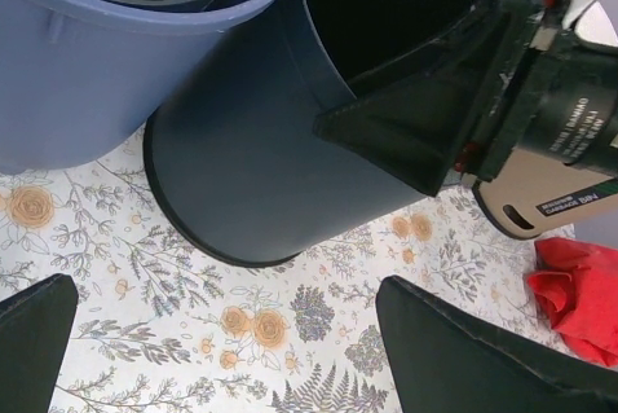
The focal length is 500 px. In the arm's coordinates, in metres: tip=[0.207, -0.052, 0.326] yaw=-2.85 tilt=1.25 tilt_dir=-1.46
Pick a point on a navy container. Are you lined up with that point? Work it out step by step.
Navy container: at (247, 163)
Where the gripper would land if lowered straight down: (48, 354)
Error right in the picture ≈ 0.106 m
Error up in the picture ≈ 0.134 m
Picture right, in the arm's axes = (cos(yaw), sin(yaw)) = (cos(-2.85), sin(-2.85)) = (-0.958, -0.287)
Picture up, in the arm's axes = (-sin(yaw), cos(yaw)) = (0.287, -0.958)
Move = error right × picture right + error up × picture up = 0.106 × (-0.958, -0.287) + 0.134 × (0.287, -0.958) = (-0.063, -0.159) m
Target = tip + move = (0.207, -0.052) + (-0.063, -0.159) = (0.144, -0.211) m
Distance to move = √((-0.063)² + (-0.159)²) = 0.171 m
Lined up (within 0.02 m)? 0.171 ≥ 0.02, so no
